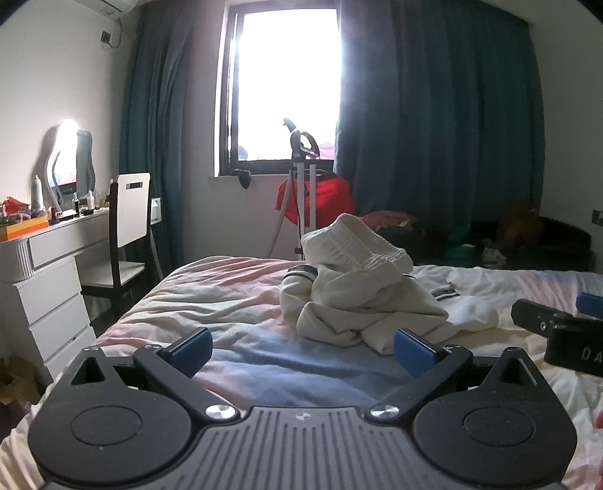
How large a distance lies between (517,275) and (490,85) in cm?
152.9

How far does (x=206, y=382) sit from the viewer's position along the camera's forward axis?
13.68 inches

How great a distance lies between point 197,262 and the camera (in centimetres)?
72.7

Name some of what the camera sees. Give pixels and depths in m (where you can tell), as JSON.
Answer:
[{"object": "bed", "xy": [225, 294], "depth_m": 0.583}, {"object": "garment steamer stand", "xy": [305, 188]}, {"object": "white dresser", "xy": [49, 279]}, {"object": "white chair", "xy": [127, 225], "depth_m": 1.205}]

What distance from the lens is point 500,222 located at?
1541 millimetres

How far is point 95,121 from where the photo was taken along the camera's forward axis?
1.287m

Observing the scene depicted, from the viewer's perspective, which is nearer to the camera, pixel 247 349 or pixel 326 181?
pixel 247 349

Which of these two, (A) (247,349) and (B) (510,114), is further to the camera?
(B) (510,114)

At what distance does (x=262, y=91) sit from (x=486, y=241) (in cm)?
175.8

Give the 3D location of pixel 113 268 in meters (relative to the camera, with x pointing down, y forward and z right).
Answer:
(0.024, 1.151, -0.933)

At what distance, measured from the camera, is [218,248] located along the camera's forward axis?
1897 millimetres

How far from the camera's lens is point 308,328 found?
0.456 meters

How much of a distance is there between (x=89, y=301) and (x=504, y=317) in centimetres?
202.3

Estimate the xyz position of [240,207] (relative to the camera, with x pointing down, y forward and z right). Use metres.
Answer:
(-0.368, 1.808, -0.421)

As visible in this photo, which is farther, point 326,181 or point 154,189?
point 154,189

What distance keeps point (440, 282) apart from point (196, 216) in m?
1.669

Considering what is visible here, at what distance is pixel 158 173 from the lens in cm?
168.8

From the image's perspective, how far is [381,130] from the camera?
150.7 centimetres
